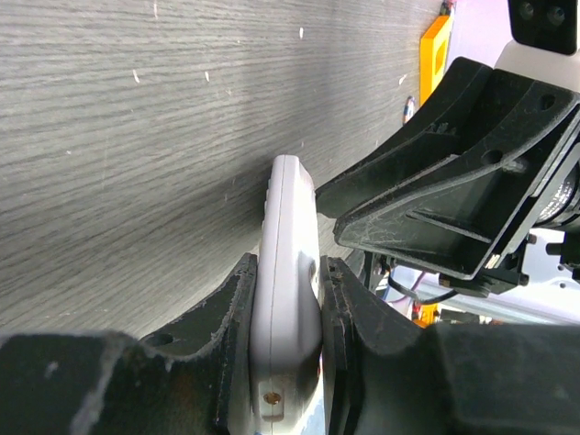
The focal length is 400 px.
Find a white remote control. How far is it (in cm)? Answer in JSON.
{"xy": [284, 345], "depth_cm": 10.2}
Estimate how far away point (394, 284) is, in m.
0.44
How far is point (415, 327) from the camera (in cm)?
8.4
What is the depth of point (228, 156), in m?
0.18
